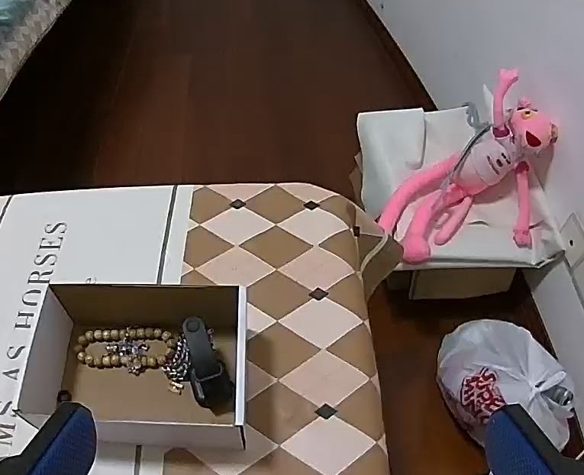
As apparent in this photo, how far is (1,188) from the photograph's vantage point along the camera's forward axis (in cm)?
117.1

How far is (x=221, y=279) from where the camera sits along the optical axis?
0.471 meters

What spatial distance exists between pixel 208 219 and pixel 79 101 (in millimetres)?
1196

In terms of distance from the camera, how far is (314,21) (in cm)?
189.1

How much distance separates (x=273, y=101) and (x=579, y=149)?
0.968 meters

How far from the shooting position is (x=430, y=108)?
137.4cm

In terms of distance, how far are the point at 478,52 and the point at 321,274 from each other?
86.1 centimetres

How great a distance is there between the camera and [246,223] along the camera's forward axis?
521 millimetres

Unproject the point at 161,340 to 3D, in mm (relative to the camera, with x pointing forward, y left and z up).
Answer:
(421, 122, -96)

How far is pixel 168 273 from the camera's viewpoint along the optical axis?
0.472 m

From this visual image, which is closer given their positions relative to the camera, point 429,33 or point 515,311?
point 515,311

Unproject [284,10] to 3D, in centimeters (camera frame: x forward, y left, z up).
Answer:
(195.2, 3.3, 102.6)

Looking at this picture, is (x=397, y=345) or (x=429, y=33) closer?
(x=397, y=345)

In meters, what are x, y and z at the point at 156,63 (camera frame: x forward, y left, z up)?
(1.601, 0.494, 0.644)

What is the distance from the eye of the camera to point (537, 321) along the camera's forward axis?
2.904ft

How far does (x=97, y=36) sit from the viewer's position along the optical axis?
1.774 m

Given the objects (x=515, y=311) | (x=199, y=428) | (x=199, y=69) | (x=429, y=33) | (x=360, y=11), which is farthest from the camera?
(x=360, y=11)

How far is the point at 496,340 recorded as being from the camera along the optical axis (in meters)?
0.794

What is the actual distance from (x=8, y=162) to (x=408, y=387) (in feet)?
4.161

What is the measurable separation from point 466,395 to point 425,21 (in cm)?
112.4

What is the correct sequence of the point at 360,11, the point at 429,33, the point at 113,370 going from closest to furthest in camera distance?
the point at 113,370 < the point at 429,33 < the point at 360,11

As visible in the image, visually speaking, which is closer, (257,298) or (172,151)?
(257,298)

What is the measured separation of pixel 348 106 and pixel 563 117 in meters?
0.803
